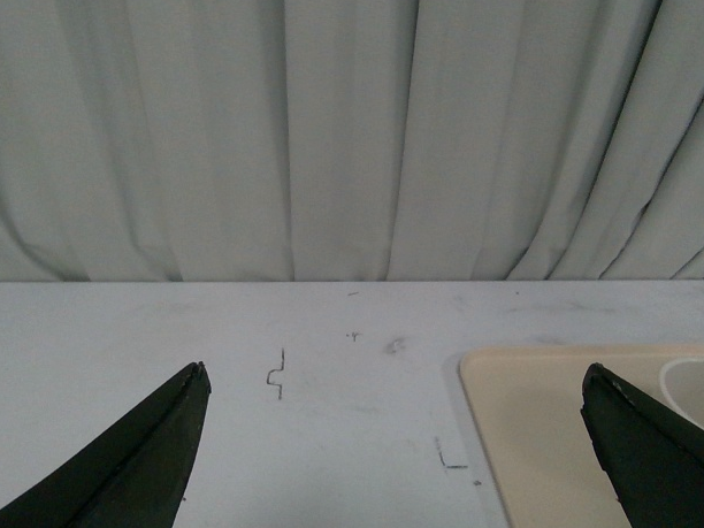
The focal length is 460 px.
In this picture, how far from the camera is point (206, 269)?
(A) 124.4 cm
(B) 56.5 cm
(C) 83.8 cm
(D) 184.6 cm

B

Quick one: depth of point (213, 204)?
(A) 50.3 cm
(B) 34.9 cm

A

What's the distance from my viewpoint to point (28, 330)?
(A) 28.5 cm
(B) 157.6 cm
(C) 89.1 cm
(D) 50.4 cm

D

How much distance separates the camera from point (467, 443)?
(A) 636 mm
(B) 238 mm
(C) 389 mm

C

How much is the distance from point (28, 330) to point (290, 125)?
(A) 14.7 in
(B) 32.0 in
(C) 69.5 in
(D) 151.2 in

A

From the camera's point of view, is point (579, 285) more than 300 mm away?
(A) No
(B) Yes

B

